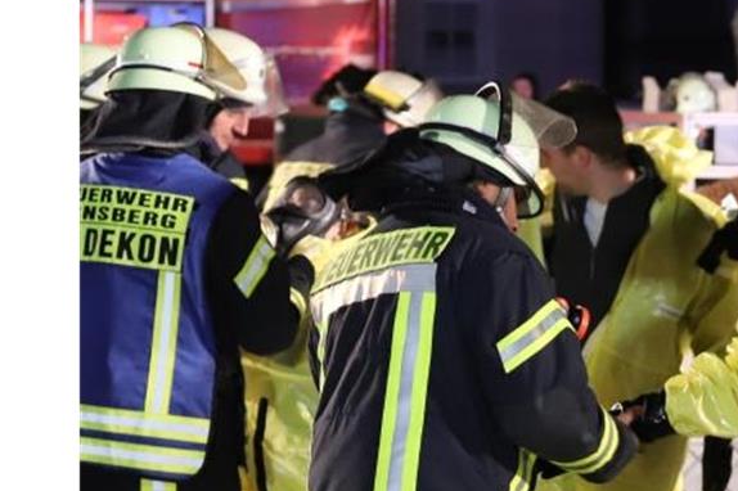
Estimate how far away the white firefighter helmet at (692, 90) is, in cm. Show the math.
Edges: (671, 93), (717, 93)
Real size: about 19.9 cm
Apparent size = 717 - 671 = 46 px
Focal length: about 4850 px
Distance = focal length * real size / apparent size = 4850 * 19.9 / 46 = 2098.2 cm
